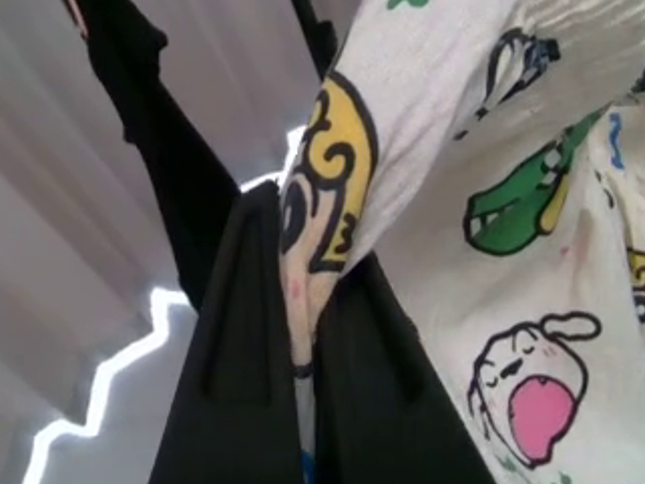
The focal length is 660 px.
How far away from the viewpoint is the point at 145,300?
159.2 centimetres

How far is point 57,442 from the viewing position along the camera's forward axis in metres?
1.425

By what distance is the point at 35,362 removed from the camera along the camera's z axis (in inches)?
53.86

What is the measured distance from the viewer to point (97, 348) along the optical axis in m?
1.500

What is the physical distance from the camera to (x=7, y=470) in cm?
137.0

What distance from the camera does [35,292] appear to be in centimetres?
130.8

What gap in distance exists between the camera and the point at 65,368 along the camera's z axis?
1449 millimetres

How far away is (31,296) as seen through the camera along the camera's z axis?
1.303m
